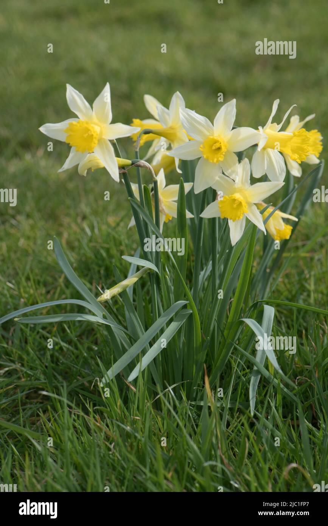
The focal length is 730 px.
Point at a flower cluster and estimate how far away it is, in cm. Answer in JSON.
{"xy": [189, 146], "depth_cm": 52.4}
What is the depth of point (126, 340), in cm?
58.5
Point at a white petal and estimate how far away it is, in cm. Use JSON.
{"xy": [108, 157], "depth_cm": 51.2}
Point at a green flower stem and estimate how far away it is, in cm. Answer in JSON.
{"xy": [198, 252], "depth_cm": 57.9}
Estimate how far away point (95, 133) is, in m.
0.51
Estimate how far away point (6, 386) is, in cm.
66.7
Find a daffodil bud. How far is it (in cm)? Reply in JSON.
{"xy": [123, 285], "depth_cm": 53.4}
